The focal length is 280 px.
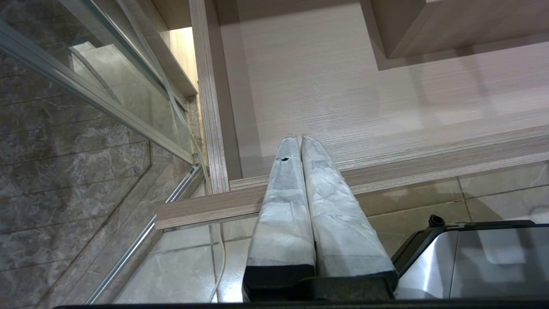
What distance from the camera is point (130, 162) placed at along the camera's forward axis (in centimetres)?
63.9

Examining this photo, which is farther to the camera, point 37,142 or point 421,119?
point 37,142

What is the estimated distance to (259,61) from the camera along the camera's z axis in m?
0.433

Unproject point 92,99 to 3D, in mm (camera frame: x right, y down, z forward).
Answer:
(-195, -61, 294)

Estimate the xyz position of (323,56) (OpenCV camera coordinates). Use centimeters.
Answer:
(7.5, -15.7, 43.3)

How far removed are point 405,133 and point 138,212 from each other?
0.551m

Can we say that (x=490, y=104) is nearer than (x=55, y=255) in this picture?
Yes

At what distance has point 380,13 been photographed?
1.371 feet

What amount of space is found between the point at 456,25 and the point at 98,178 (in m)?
0.732

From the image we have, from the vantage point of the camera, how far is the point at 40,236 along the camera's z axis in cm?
60.2

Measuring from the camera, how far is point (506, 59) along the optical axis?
0.432 meters

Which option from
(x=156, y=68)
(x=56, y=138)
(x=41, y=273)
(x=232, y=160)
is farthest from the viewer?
(x=56, y=138)

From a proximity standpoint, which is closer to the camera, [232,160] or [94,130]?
[232,160]

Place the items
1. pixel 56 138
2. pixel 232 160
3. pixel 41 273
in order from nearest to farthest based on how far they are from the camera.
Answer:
1. pixel 232 160
2. pixel 41 273
3. pixel 56 138

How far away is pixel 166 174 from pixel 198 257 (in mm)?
197

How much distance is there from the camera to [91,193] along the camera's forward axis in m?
0.621

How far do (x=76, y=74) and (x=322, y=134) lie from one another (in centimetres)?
30.2

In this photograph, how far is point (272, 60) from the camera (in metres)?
0.433

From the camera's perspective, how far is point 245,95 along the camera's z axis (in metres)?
0.422

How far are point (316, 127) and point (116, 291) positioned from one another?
541 millimetres

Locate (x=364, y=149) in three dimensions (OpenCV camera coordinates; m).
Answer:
(0.130, -0.012, 0.401)

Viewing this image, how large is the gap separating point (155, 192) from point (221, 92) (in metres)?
0.374

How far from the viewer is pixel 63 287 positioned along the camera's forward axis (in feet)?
1.895
